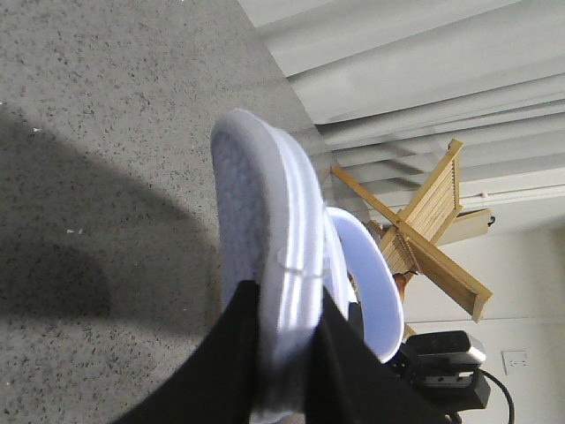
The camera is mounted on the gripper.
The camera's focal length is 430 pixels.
The distance from the camera to the surface at (506, 140) is forty-one inches.
The estimated depth of the surface at (54, 140) from the camera is ten inches.
Of the surface at (18, 305) and the surface at (274, 405), the lower depth value goes to the surface at (274, 405).
The depth gap between the surface at (205, 402) and the farther surface at (320, 333) is one inch.
